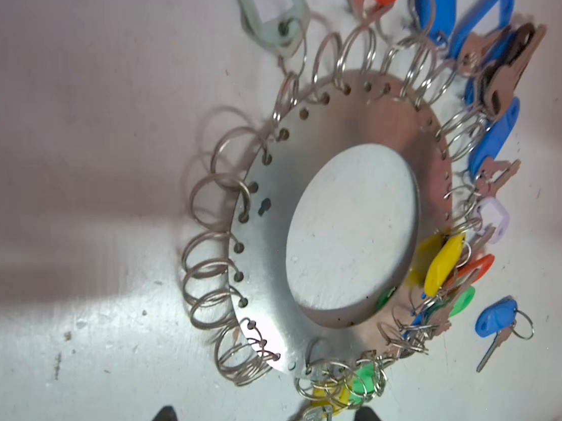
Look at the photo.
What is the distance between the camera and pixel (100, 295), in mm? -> 114 mm
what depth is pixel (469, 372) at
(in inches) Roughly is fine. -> 11 in
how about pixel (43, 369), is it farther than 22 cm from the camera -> No
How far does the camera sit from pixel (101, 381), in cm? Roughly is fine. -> 12 cm
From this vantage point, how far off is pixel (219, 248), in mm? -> 134 mm
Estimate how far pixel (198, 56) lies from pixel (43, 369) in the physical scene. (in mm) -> 113 mm
